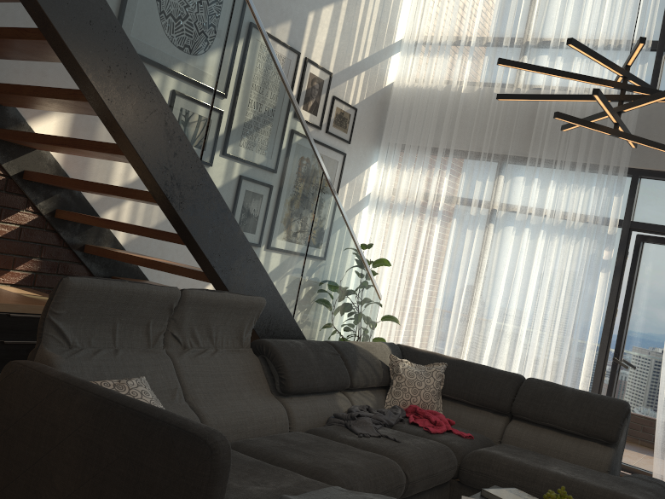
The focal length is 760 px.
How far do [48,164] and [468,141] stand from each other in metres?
3.85

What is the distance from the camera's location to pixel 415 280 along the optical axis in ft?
22.5

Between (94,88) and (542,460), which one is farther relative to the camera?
(542,460)

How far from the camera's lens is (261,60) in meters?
3.91

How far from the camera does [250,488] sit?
263 cm

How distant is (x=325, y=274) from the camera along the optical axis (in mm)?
4751

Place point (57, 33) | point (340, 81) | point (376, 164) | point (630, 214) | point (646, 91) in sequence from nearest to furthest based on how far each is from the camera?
point (57, 33) → point (646, 91) → point (630, 214) → point (340, 81) → point (376, 164)

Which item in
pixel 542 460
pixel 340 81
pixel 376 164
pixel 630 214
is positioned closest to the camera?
pixel 542 460

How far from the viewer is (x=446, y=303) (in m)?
6.77

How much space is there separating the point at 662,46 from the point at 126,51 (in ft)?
15.8

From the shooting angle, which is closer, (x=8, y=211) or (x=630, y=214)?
(x=8, y=211)

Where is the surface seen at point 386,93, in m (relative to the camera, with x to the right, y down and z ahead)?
(0.53, -1.52, 7.31)

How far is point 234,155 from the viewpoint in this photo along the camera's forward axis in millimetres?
3851

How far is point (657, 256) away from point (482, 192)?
1.59 meters

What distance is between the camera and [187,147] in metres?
3.51

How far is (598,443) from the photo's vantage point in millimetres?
4341

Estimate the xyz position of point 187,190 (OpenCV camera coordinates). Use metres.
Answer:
(-0.67, -0.28, 3.56)

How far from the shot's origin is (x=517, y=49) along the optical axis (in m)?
6.64

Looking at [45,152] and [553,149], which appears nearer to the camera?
[45,152]

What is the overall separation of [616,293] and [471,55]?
2469 mm

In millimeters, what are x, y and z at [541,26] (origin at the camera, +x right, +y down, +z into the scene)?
(1863, -1981, 6636)

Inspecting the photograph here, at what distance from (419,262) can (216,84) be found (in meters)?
3.58

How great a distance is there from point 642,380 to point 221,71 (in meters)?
4.45
